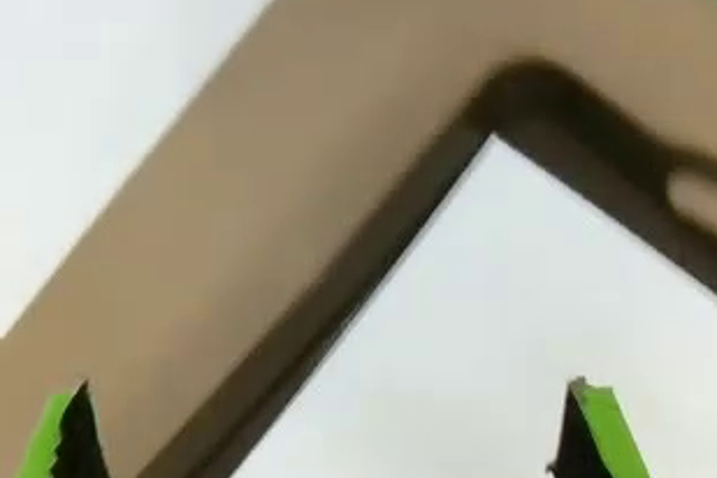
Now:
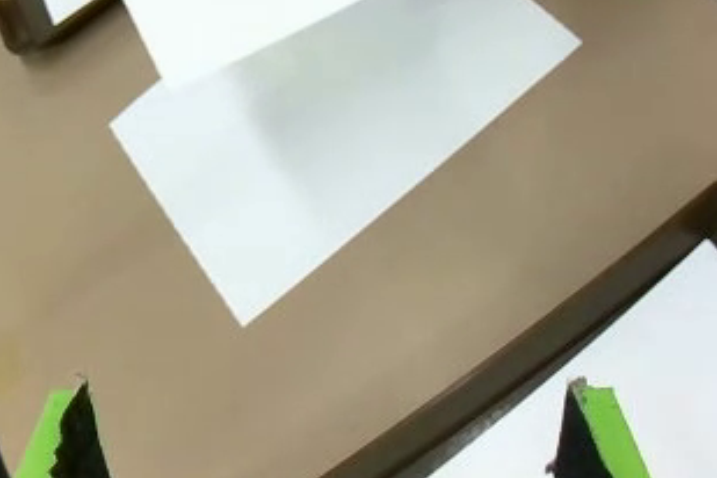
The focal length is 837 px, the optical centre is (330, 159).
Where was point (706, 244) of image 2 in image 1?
[493, 140]
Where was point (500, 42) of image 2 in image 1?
out of view
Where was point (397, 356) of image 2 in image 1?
[171, 336]
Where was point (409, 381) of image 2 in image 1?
[189, 362]
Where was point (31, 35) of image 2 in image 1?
out of view
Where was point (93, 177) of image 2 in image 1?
out of view
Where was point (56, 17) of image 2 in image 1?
out of view
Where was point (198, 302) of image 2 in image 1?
out of view
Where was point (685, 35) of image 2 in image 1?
out of view
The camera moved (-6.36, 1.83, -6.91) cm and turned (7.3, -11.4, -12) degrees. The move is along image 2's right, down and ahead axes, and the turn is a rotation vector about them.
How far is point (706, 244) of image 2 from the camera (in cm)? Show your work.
Match in image 1: (493, 140)
Lens distortion: too large to triangulate
Estimated depth ≈ 45.8 cm
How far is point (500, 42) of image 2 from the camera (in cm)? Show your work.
Match in image 1: out of view, so can't triangulate
Estimated depth ≈ 56.3 cm
